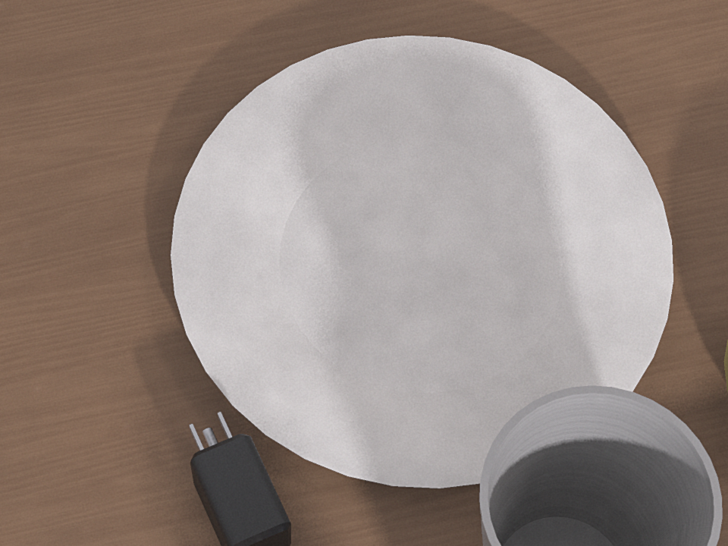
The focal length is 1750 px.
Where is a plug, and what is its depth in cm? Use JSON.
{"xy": [238, 491], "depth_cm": 70.4}
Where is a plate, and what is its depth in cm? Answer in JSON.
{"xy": [416, 255], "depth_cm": 78.9}
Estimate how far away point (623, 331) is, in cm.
76.5
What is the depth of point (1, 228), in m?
0.79
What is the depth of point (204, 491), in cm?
70.7
